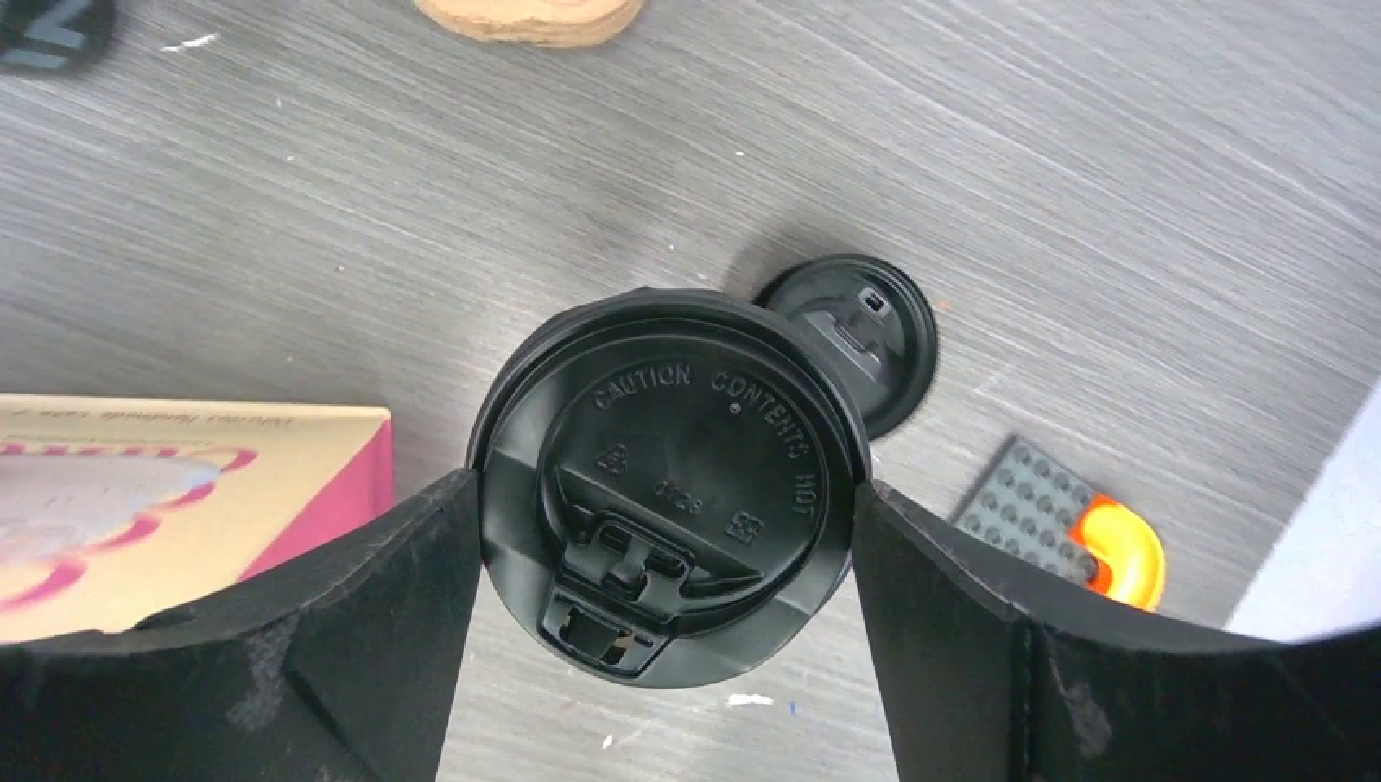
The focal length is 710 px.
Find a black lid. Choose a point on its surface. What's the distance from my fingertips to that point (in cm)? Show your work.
Where the fingertips would meet: at (667, 485), depth ≈ 14.9 cm
Black lid: at (668, 443), depth ≈ 14.0 cm
Ahead = object depth - fingertip depth = 14.0 - 14.9 = -0.9 cm
Right of the fingertips ≈ 0.0 cm
Down from the fingertips ≈ -0.9 cm
Total distance = √(ahead² + right² + down²) = √((-0.9)² + 0.0² + (-0.9)²) = 1.3 cm
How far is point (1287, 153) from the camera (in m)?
0.39
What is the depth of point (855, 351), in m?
0.35
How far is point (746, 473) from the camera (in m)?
0.14
